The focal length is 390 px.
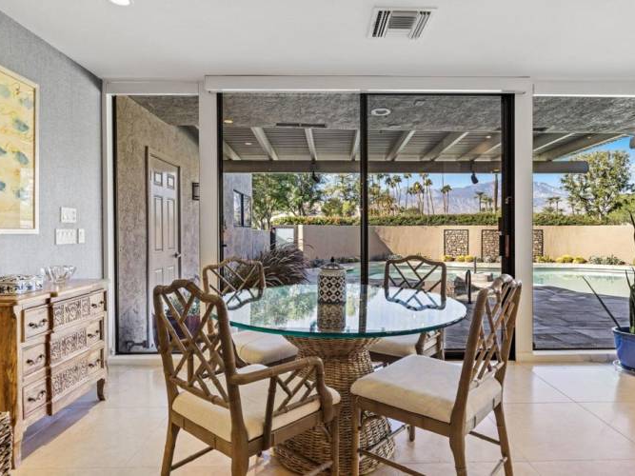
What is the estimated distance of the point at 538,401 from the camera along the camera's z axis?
2.71 meters

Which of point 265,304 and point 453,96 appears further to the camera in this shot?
point 453,96

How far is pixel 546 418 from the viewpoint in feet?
8.09

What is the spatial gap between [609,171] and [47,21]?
509 centimetres

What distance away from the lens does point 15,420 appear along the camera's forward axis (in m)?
1.96

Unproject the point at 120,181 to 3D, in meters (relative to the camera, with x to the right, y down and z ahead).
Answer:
(-1.85, -0.53, 3.72)

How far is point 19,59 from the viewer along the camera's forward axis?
254cm

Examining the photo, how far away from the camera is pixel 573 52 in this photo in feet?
9.67

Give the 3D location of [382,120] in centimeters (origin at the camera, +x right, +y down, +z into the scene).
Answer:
(61, -111, 368)

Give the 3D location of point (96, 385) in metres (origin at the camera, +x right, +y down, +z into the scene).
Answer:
(-1.59, 1.06, 2.85)

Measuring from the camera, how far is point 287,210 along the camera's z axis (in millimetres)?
3813

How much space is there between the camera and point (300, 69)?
3.29 meters

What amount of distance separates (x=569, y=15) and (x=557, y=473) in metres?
2.64

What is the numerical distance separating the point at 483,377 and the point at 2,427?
1.88 meters

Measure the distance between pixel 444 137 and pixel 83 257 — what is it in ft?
11.1

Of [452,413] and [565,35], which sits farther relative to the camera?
[565,35]

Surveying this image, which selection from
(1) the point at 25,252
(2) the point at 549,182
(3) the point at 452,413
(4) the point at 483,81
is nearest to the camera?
(3) the point at 452,413

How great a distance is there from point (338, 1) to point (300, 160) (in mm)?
1663

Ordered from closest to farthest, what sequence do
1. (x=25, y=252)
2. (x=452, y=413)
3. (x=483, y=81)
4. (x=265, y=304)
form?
(x=452, y=413) < (x=265, y=304) < (x=25, y=252) < (x=483, y=81)

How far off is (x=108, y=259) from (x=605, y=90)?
4733 mm

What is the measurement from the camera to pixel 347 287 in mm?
2729

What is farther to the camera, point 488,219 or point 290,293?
point 488,219

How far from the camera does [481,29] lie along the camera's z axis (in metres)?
2.59
